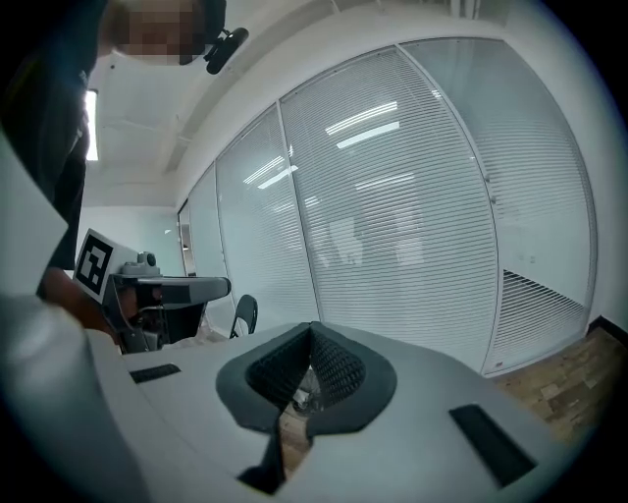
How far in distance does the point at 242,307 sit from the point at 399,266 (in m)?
1.081

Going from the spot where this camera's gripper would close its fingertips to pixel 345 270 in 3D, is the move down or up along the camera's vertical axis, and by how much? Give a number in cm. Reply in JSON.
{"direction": "down", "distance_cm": 8.3}

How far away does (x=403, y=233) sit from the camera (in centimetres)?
71.3

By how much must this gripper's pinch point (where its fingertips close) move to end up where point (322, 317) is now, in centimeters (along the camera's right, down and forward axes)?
(8.3, 43.8, 89.2)

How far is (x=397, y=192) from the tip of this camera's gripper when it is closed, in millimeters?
840

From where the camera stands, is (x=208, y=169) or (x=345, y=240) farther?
(x=208, y=169)

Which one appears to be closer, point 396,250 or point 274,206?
point 396,250

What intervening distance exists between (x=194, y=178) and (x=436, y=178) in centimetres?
304.1

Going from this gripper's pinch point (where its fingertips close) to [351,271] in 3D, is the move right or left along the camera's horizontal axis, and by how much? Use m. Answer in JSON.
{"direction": "right", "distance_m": 0.252}

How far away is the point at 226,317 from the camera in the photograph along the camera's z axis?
68.18 inches

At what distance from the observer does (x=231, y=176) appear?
55.22 inches

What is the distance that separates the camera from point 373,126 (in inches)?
27.98

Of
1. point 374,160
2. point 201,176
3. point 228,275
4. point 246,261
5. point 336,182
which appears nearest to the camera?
point 374,160

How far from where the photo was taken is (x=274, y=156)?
108.8 cm

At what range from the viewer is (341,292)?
0.924 meters

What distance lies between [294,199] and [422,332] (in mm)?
1173

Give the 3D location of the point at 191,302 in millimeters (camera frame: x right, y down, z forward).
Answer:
(-119, 53, 120)

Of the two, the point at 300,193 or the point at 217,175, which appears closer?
the point at 300,193

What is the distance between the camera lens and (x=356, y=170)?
802mm

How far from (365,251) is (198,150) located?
3.008 meters

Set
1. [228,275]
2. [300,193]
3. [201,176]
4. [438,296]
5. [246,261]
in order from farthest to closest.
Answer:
[201,176]
[228,275]
[246,261]
[300,193]
[438,296]

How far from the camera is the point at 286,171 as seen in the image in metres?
1.039

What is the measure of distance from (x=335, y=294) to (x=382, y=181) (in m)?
0.745

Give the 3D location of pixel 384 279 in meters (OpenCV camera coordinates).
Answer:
(0.411, 0.175, 0.785)

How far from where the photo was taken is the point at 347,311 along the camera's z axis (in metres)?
0.912

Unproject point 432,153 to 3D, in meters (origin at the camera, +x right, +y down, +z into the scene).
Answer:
(0.640, -0.504, 0.579)

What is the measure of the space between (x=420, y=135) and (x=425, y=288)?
0.842m
